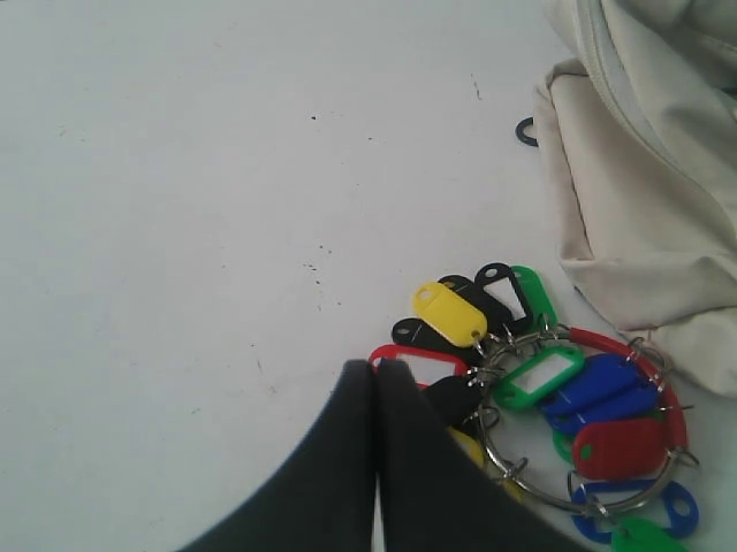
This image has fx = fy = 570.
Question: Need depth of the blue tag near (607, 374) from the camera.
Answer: 25.2 centimetres

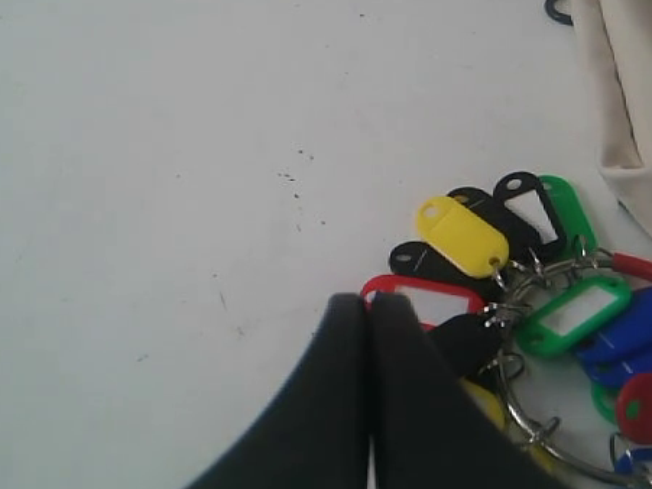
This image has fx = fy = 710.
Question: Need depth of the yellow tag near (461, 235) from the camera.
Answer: 28.0 centimetres

